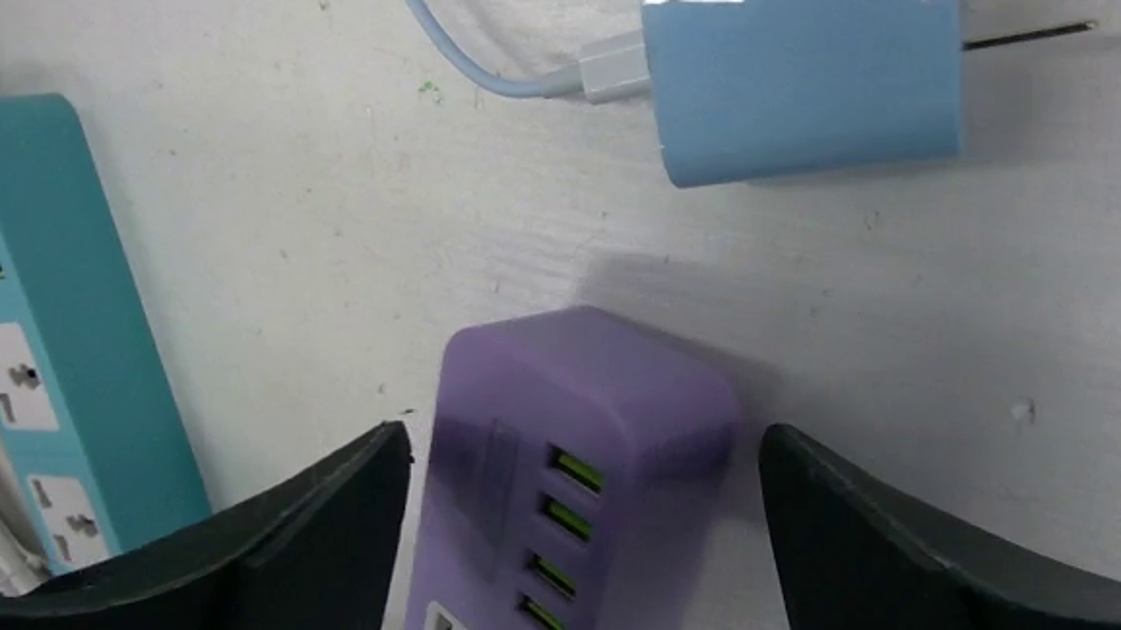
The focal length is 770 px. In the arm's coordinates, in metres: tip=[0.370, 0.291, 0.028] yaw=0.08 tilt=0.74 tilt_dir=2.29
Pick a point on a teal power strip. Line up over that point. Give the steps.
Teal power strip: pixel (43, 342)
Where the gripper would land: (584, 442)
Gap right in the picture ≈ -0.166 m
Gap up in the picture ≈ 0.000 m
Picture right, in the arm's axes = (cos(yaw), sin(yaw)) = (cos(0.08), sin(0.08)) = (0.997, 0.080)
Picture up, in the arm's axes = (-sin(yaw), cos(yaw)) = (-0.080, 0.997)
Move = gap right * picture right + gap up * picture up = -0.166 * (0.997, 0.080) + 0.000 * (-0.080, 0.997) = (-0.166, -0.013) m
New position = tip + move = (0.370, 0.291) + (-0.166, -0.013) = (0.204, 0.278) m
Distance to move = sqrt((-0.166)^2 + (-0.013)^2) = 0.167 m
Lined up before moving (within 0.02 m)? 0.167 >= 0.02, so no
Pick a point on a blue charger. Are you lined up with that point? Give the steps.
Blue charger: pixel (809, 39)
Where the gripper would land: (584, 442)
Gap right in the picture ≈ 0.041 m
Gap up in the picture ≈ 0.071 m
Picture right, in the arm's axes = (cos(yaw), sin(yaw)) = (cos(0.08), sin(0.08)) = (0.997, 0.080)
Picture up, in the arm's axes = (-sin(yaw), cos(yaw)) = (-0.080, 0.997)
Move = gap right * picture right + gap up * picture up = 0.041 * (0.997, 0.080) + 0.071 * (-0.080, 0.997) = (0.035, 0.074) m
New position = tip + move = (0.370, 0.291) + (0.035, 0.074) = (0.405, 0.365) m
Distance to move = sqrt(0.035^2 + 0.074^2) = 0.082 m
Lined up (within 0.02 m)? 0.082 >= 0.02, so no
